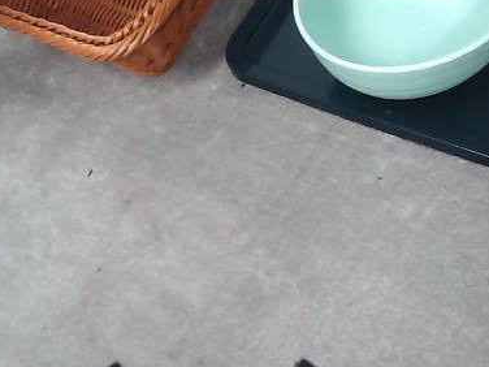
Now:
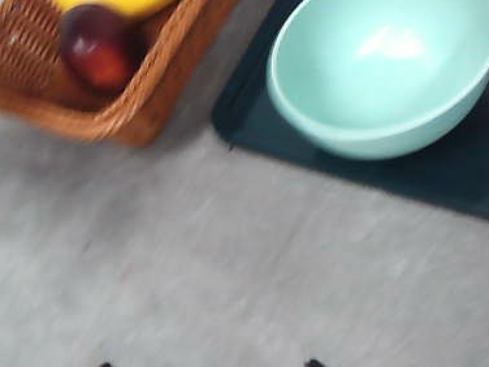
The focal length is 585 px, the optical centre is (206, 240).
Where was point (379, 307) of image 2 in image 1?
[382, 248]
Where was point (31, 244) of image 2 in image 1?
[34, 166]
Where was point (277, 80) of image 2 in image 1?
[299, 14]
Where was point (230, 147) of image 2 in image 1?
[243, 83]
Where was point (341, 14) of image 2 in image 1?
out of view
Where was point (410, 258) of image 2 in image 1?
[418, 202]
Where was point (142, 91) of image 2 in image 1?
[157, 16]
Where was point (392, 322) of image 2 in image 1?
[394, 263]
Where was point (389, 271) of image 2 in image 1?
[396, 214]
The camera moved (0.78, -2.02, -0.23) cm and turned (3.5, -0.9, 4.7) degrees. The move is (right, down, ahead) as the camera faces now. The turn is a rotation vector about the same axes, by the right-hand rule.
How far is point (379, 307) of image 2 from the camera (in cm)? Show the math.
Same point in image 1: (382, 248)
Lens distortion: small
With the camera's turn undone = (382, 248) rotated by (-3.5, 0.9, -4.7) degrees = (394, 269)
Shift in y = 269 - 307 = -38 px
Pixels from centre = 269 - 240 = 29 px
Depth = (focal length × move down - pixels from centre × move ahead) / shift = (585 × (-2.02) - 29 × (-0.23)) / (-38) = (-1181.7 - (-6.67)) / (-38) = -1175.03 / (-38) = 30.9 cm
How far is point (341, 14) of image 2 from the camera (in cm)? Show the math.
Same point in image 1: out of view, so can't triangulate
Depth by eye ≈ 36.4 cm
